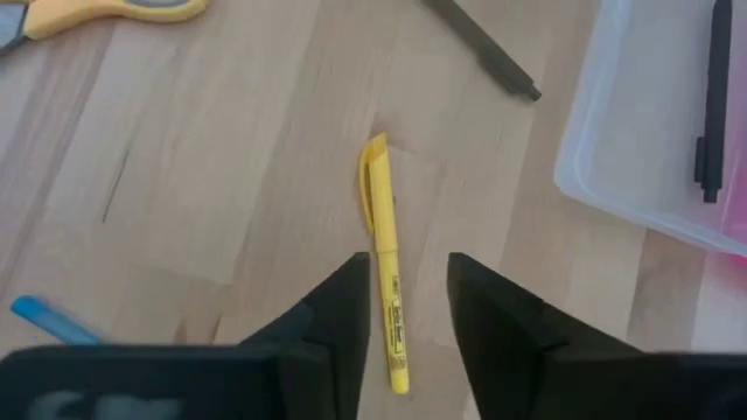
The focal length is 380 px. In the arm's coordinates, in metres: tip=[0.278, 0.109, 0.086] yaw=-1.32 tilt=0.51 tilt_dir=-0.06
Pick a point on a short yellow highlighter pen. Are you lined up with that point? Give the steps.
Short yellow highlighter pen: at (383, 274)
Spot straight below the gripper: (362, 266)
Offset right in the picture ~ 0.011 m
Offset up in the picture ~ -0.005 m
Picture right, in the arm's axes = (cos(yaw), sin(yaw)) = (cos(-1.32), sin(-1.32)) = (0.248, -0.969)
Picture up, in the arm's axes = (-sin(yaw), cos(yaw)) = (0.969, 0.248)
Move = offset right * picture right + offset up * picture up = 0.011 * (0.248, -0.969) + (-0.005) * (0.969, 0.248) = (-0.002, -0.012) m
Goal = tip + move = (0.278, 0.109) + (-0.002, -0.012) = (0.276, 0.097) m
Distance to move = sqrt((-0.002)**2 + (-0.012)**2) = 0.012 m
Lined up (within 0.02 m)? 0.012 < 0.02, so yes
